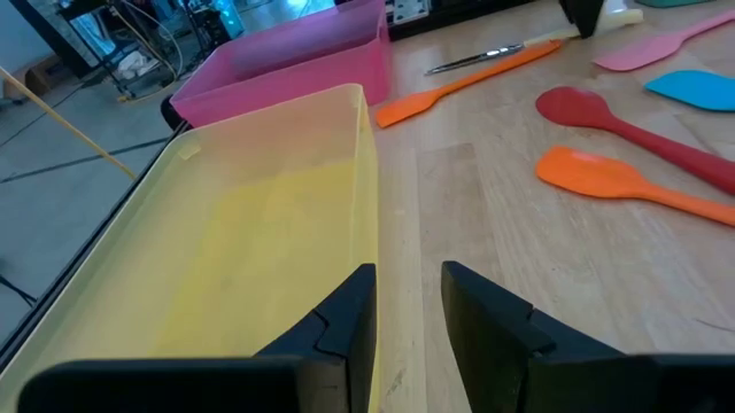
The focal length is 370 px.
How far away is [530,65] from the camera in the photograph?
37.2 cm

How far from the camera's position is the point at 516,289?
0.208 m

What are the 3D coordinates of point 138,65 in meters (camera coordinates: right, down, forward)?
(-2.529, -1.580, 4.009)

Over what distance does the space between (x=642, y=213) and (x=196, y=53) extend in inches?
176.87

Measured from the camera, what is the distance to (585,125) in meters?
0.282

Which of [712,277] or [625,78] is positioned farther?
[625,78]

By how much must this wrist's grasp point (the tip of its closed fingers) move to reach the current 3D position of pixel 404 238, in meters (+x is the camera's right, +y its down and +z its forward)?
(0.014, 0.000, 0.151)

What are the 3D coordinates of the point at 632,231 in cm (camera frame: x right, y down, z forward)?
(14.9, 1.2, 21.0)

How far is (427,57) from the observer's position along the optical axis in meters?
0.459

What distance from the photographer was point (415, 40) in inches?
20.11

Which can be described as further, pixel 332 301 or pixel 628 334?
pixel 628 334

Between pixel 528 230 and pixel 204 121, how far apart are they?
0.374 meters

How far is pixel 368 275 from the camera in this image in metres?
0.095

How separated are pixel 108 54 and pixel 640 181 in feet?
16.731

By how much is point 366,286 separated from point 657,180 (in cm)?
23.1

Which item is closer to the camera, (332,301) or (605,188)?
(332,301)

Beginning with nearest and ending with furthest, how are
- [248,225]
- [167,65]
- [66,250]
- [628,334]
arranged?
[628,334]
[248,225]
[66,250]
[167,65]

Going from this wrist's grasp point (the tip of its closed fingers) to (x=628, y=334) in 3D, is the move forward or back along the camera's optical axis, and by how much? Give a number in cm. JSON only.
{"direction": "forward", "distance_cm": 6.4}

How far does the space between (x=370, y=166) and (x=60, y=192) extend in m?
3.486

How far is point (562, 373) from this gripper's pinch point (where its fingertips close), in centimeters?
6.2

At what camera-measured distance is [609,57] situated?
33.5cm

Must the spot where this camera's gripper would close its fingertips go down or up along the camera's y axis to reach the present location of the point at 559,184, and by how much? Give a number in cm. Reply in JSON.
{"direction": "up", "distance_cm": 3.7}

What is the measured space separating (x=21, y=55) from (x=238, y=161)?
6.457 m

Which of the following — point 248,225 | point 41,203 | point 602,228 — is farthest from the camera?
point 41,203

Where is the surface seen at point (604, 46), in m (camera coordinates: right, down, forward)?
(0.225, -0.158, 0.354)

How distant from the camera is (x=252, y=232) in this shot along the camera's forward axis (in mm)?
318

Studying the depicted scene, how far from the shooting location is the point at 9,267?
2.220 meters
